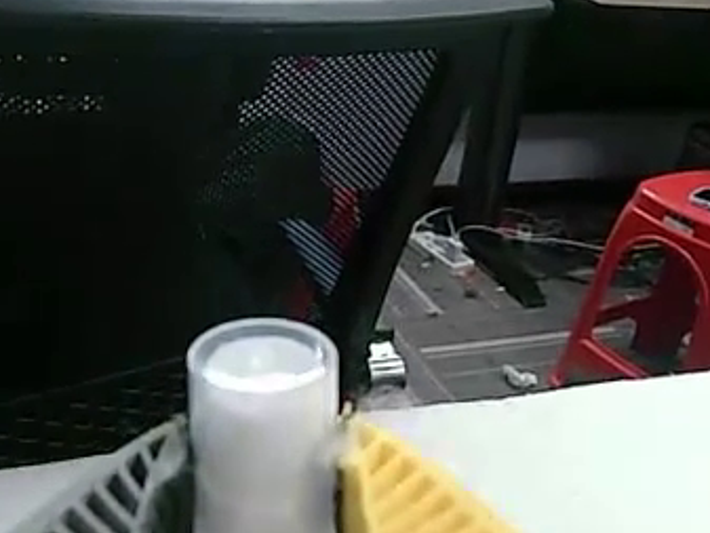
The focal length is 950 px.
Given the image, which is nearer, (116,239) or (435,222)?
(116,239)

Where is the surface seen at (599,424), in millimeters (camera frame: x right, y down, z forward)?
(120, 78, 483)

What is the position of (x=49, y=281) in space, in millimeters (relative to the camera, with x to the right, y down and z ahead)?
(-162, 8, 495)

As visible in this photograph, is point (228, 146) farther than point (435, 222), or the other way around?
point (435, 222)

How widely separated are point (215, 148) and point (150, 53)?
9.0 cm

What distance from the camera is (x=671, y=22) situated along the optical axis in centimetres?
220.9

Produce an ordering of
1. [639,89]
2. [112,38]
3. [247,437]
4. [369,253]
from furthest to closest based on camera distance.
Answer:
1. [639,89]
2. [369,253]
3. [112,38]
4. [247,437]

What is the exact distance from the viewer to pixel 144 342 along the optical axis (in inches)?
21.35

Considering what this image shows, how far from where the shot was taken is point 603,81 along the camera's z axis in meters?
2.23

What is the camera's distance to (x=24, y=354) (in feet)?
1.70

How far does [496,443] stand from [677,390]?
0.408 ft

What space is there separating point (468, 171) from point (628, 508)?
1.85 m

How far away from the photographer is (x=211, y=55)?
1.344 ft

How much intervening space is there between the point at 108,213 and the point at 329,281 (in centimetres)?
14.7

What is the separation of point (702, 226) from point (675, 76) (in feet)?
2.64

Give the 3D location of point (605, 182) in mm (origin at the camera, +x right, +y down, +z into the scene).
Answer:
(624, -211, 2429)

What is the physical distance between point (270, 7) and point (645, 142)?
2.17 metres

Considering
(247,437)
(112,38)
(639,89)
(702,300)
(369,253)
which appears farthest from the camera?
(639,89)

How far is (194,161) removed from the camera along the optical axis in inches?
18.39

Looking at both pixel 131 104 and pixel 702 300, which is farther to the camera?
pixel 702 300

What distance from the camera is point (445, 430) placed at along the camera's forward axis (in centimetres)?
45.7

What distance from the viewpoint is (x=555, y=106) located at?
2216 mm

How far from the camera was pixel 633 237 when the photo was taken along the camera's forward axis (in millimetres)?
1711
